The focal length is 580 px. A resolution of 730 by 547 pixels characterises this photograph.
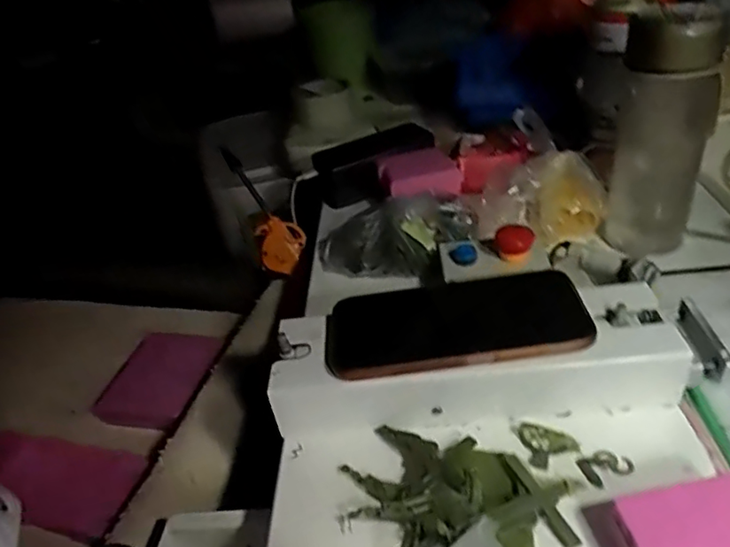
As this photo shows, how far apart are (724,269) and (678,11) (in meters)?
0.205

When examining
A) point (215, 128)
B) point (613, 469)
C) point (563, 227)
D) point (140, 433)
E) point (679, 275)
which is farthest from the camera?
point (215, 128)

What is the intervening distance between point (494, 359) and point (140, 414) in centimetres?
36.1

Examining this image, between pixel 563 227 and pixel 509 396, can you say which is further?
pixel 563 227

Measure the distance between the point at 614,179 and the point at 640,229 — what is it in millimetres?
52

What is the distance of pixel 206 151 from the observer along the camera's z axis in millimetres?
810

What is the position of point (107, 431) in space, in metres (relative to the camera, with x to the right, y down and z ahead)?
(-0.268, 0.165, 0.602)

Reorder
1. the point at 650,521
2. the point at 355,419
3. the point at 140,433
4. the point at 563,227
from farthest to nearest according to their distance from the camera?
the point at 140,433 > the point at 563,227 > the point at 355,419 > the point at 650,521

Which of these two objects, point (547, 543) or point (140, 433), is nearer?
point (547, 543)

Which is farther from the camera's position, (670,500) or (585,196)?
(585,196)

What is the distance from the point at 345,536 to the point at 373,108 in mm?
686

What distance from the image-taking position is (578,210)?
51.6cm

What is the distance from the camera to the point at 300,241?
63.2cm

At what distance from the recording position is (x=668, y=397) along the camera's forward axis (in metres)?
0.363

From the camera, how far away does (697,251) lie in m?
0.497

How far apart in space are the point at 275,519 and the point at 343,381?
3.50 inches

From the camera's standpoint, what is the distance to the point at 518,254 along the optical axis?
44.1 centimetres

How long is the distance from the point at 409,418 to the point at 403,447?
2.4cm

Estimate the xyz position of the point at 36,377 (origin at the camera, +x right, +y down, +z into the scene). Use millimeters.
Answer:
(-409, 130, 719)

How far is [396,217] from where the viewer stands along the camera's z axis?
0.483 metres

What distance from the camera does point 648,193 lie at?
500 mm

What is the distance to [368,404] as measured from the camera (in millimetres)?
364

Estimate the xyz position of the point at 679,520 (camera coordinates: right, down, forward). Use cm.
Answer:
(15.0, 11.9, 27.6)
